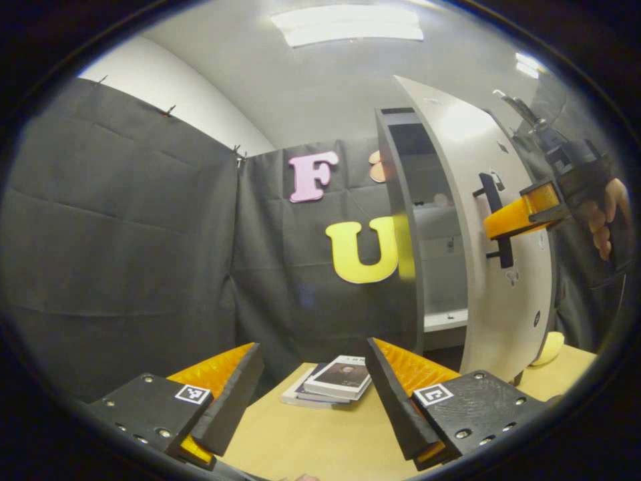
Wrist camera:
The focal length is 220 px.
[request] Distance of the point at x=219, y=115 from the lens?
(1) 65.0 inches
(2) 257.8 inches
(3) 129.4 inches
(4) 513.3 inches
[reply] 1
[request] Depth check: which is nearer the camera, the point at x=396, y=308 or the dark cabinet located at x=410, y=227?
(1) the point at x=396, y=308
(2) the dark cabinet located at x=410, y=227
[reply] 2
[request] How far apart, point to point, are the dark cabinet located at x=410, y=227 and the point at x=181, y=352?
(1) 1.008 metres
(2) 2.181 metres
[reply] 1
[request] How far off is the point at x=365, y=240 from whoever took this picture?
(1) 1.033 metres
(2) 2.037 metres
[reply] 1
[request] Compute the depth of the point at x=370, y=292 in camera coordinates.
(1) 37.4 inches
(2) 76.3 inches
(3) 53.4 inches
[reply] 1
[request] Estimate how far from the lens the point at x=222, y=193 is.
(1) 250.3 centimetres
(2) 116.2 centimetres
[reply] 2
